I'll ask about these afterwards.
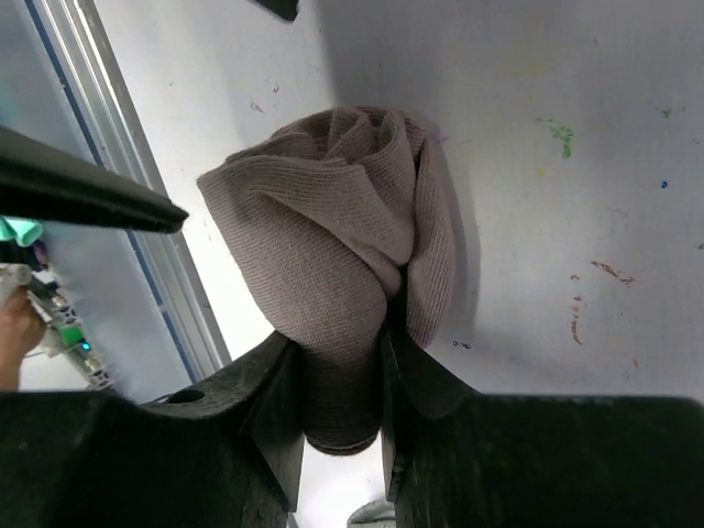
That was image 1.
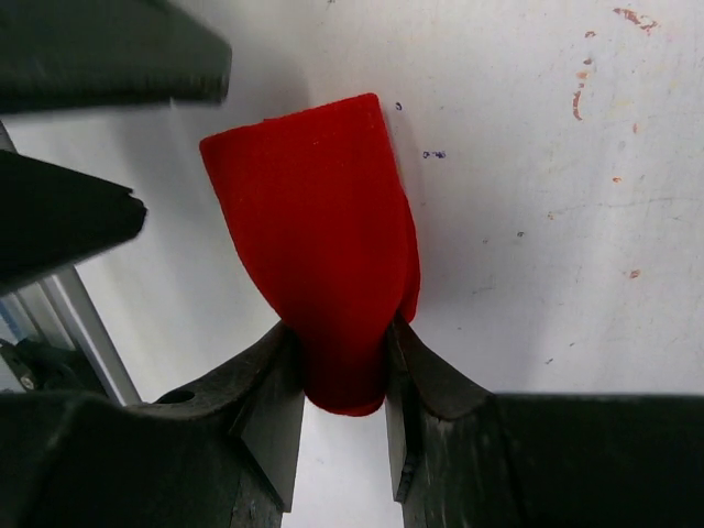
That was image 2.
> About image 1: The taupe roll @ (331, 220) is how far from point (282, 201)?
0.5 in
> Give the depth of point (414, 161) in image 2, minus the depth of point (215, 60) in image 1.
-1.5 in
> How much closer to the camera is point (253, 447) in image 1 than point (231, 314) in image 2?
4.7 in
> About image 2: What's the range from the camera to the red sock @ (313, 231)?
4.2 in
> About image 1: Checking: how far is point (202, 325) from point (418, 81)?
9.0 in
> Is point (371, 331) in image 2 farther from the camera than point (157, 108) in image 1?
Nope
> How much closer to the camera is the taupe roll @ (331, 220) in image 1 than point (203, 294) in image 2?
3.4 in
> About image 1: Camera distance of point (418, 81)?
4.2 in
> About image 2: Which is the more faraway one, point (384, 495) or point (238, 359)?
Point (384, 495)
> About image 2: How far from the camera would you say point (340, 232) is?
4.2 in
